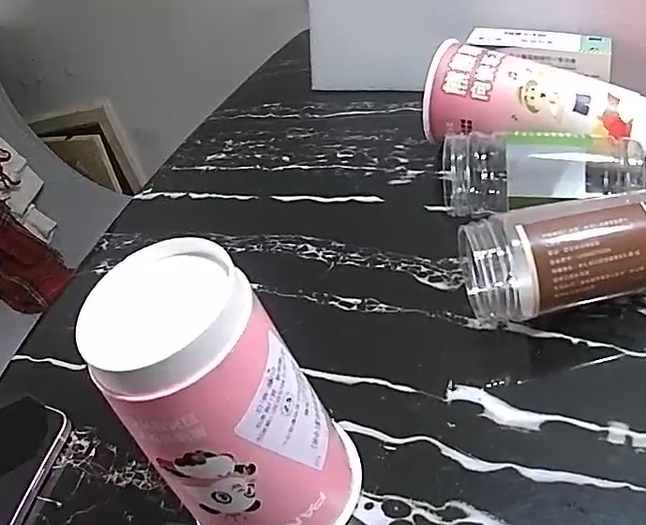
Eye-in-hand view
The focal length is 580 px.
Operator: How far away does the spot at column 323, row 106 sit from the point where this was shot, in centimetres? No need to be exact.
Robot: roughly 56 cm
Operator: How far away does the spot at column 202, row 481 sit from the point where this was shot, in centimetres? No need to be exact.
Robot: roughly 20 cm
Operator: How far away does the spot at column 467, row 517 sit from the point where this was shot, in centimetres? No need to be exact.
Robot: roughly 23 cm
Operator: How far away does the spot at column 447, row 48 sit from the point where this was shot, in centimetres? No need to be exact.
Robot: roughly 41 cm
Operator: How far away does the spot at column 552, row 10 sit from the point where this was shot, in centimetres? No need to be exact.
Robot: roughly 43 cm
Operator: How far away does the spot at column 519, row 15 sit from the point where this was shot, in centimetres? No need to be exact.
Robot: roughly 45 cm
